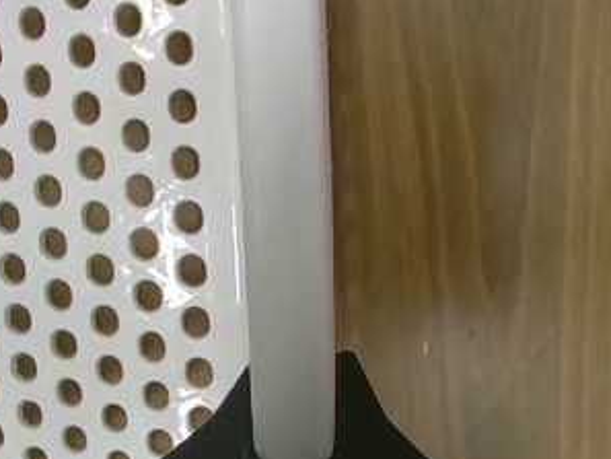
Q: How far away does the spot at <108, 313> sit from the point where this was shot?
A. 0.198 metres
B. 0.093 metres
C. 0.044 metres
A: A. 0.198 metres
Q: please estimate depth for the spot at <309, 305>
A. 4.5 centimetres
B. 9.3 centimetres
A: B. 9.3 centimetres
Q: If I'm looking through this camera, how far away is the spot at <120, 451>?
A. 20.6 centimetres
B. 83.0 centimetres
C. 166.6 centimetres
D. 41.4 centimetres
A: A. 20.6 centimetres
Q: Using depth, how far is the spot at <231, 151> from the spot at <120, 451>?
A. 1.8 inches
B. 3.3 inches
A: B. 3.3 inches
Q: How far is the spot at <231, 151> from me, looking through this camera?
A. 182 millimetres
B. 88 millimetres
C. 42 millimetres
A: A. 182 millimetres
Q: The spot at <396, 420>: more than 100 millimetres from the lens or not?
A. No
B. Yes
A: B. Yes
